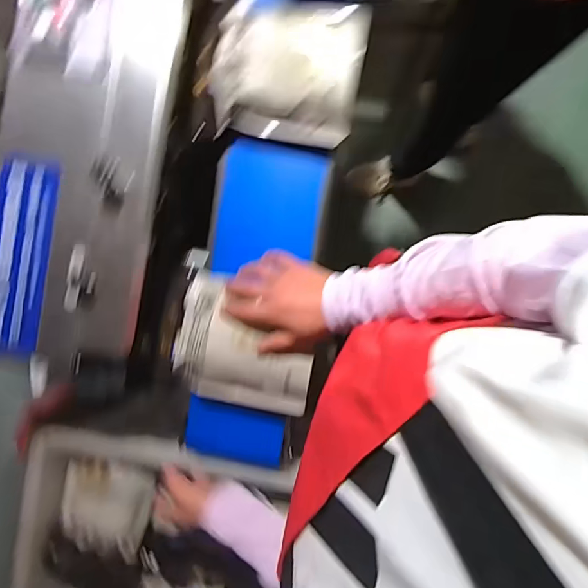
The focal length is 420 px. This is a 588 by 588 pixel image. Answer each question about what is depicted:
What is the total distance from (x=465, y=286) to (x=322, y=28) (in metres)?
0.357

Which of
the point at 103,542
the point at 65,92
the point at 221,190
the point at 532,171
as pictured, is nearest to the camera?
the point at 65,92

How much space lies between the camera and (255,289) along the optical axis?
504mm

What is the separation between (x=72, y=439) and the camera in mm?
656

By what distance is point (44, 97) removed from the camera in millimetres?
481

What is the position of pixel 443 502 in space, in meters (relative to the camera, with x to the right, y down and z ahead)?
(0.071, 0.099, 0.199)

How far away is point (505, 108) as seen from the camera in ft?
3.935

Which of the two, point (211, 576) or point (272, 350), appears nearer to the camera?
point (272, 350)

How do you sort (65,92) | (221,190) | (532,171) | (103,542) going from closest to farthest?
1. (65,92)
2. (221,190)
3. (103,542)
4. (532,171)

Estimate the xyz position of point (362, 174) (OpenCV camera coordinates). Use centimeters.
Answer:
(22.5, -39.4, 138.2)

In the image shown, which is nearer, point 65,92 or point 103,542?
point 65,92

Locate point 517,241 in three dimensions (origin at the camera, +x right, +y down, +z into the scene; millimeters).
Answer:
(175, -41, 329)

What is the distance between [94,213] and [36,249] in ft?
0.267

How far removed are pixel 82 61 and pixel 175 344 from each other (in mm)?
349

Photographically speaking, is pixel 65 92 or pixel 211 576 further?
pixel 211 576

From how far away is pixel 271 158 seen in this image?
568 millimetres

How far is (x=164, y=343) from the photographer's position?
1.880ft

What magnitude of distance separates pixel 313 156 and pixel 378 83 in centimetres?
117.5

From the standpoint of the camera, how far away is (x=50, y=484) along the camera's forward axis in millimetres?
656

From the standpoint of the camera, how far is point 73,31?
0.483m

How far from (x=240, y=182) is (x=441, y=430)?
0.446 meters

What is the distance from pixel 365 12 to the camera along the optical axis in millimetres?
505

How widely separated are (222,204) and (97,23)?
0.810ft
